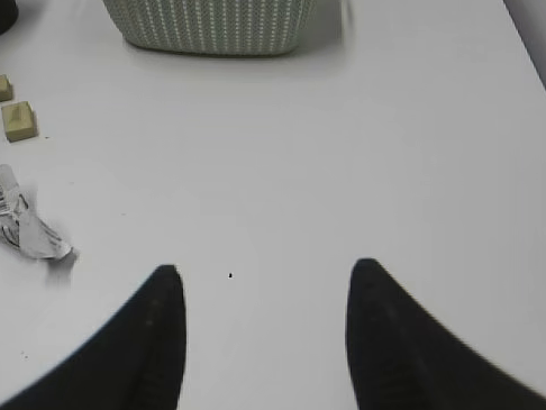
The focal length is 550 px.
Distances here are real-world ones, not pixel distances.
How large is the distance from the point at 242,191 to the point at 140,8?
0.184 m

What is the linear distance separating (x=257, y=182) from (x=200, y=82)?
0.124 metres

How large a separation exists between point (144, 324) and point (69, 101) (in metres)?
0.421

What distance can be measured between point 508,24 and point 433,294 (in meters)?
0.322

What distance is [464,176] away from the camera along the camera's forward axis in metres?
0.428

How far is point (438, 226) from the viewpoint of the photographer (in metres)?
0.401

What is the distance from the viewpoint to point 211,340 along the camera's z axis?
0.347 m

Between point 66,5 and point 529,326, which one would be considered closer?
point 529,326

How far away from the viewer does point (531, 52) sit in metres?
0.548

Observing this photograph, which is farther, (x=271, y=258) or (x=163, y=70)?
(x=163, y=70)

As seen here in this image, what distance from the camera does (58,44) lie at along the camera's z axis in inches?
20.17

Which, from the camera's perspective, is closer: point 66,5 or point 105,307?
point 105,307

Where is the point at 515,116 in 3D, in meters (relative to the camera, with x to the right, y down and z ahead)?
(0.205, -0.075, 0.469)

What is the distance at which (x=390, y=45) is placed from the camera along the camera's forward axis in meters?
0.522

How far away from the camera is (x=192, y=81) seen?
488 mm

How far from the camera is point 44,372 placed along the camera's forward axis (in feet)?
1.099

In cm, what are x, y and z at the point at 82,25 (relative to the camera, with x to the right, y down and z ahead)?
(-18.3, -17.3, 53.0)

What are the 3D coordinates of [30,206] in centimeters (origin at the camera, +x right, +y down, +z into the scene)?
(-17.6, 0.1, 40.5)

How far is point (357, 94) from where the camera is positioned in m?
0.481

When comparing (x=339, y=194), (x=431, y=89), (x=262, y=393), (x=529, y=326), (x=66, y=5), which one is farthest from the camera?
(x=66, y=5)

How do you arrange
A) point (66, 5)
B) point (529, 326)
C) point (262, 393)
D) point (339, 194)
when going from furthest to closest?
point (66, 5) → point (339, 194) → point (529, 326) → point (262, 393)

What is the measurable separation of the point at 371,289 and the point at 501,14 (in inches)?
21.17

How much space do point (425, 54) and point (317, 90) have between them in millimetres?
115
